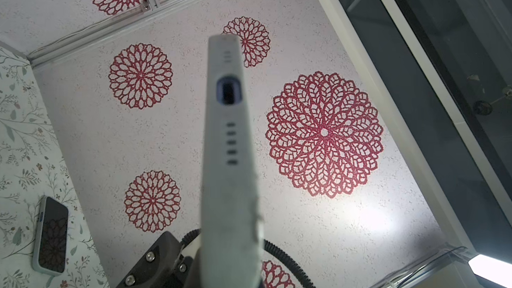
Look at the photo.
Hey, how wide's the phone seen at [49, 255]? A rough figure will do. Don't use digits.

Seven centimetres.

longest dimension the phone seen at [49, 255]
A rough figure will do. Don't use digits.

Fourteen centimetres.

